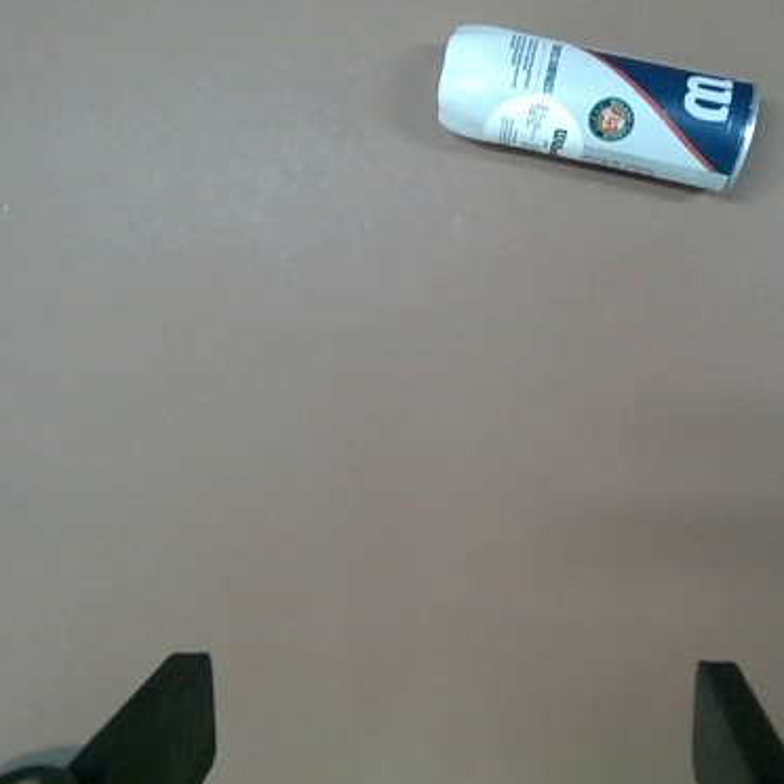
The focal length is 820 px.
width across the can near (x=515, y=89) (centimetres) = 7.0
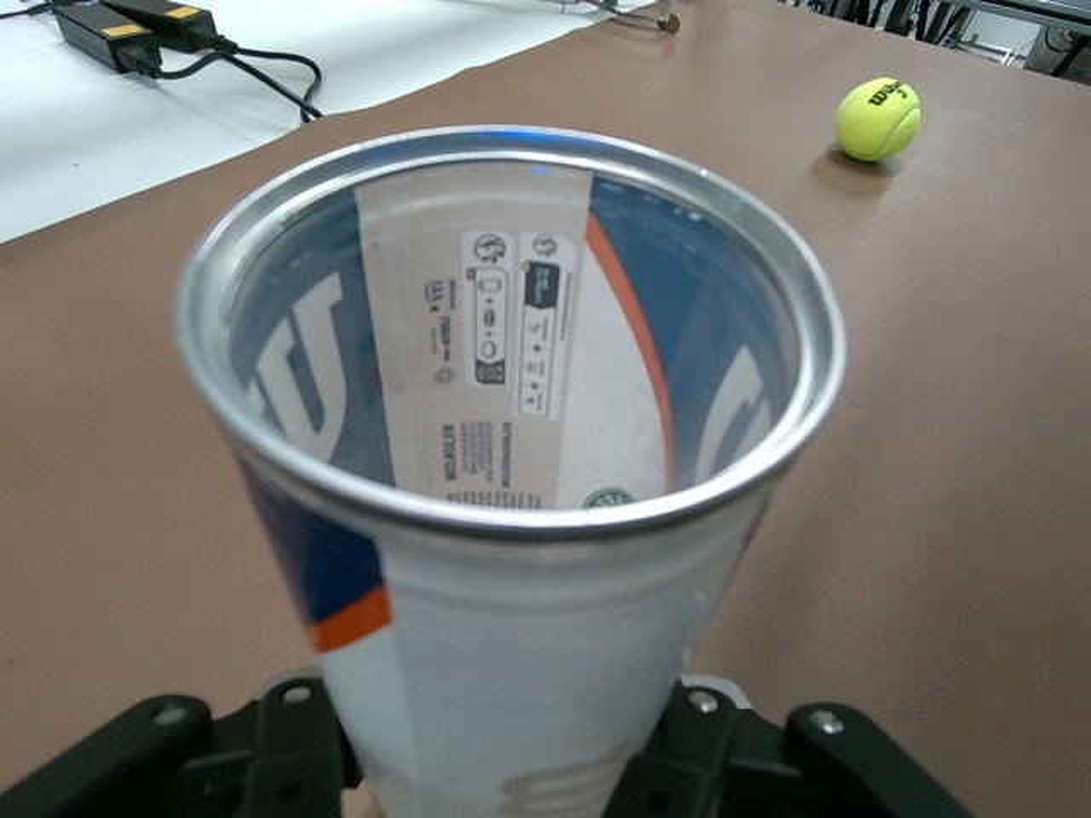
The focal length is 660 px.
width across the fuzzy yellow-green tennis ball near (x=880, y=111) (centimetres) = 6.9
